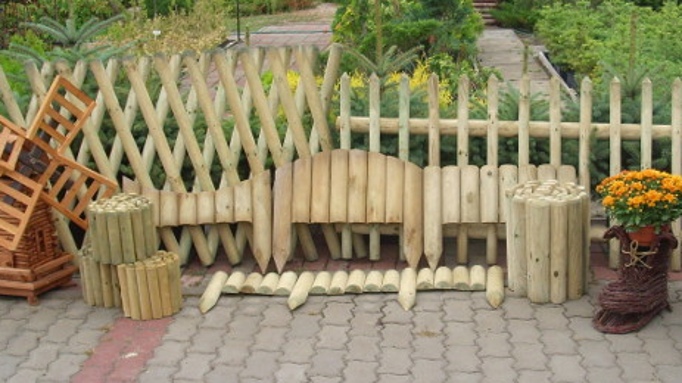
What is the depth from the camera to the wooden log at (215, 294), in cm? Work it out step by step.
Edge pixels: (223, 271), (202, 313)
True size across the view ~ 29.8 cm
Size in the image = sqrt((223 - 202)**2 + (313 - 271)**2) = 47 px
Focal length ~ 1020 px
Depth = focal length * true size / size in the image = 1020 * 29.8 / 47 = 646.7 cm
